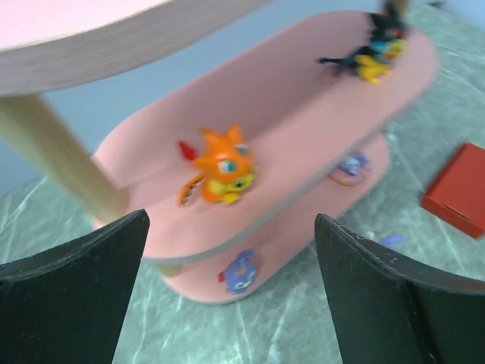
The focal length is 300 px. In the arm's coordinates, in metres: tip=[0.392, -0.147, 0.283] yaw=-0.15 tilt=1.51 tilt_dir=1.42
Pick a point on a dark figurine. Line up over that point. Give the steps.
Dark figurine: at (369, 61)
Where the gripper would land: (261, 324)
Error right in the picture ≈ 0.124 m
Error up in the picture ≈ 0.191 m
Picture right, in the arm's axes = (cos(yaw), sin(yaw)) = (cos(-0.15), sin(-0.15)) = (0.989, -0.149)
Picture up, in the arm's axes = (-sin(yaw), cos(yaw)) = (0.149, 0.989)
Move = error right · picture right + error up · picture up = 0.124 · (0.989, -0.149) + 0.191 · (0.149, 0.989) = (0.151, 0.170) m
Goal = tip + move = (0.392, -0.147) + (0.151, 0.170) = (0.543, 0.023) m
Distance to move = √(0.151² + 0.170²) = 0.227 m
Lined up already (within 0.02 m)? 0.227 ≥ 0.02, so no
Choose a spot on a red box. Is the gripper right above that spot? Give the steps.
Red box: at (455, 196)
Where the gripper would land: (261, 324)
Error right in the picture ≈ 0.270 m
Error up in the picture ≈ 0.149 m
Picture right, in the arm's axes = (cos(yaw), sin(yaw)) = (cos(-0.15), sin(-0.15)) = (0.989, -0.149)
Picture up, in the arm's axes = (-sin(yaw), cos(yaw)) = (0.149, 0.989)
Move = error right · picture right + error up · picture up = 0.270 · (0.989, -0.149) + 0.149 · (0.149, 0.989) = (0.289, 0.107) m
Goal = tip + move = (0.392, -0.147) + (0.289, 0.107) = (0.681, -0.040) m
Distance to move = √(0.289² + 0.107²) = 0.308 m
Lined up (within 0.02 m)? 0.308 ≥ 0.02, so no
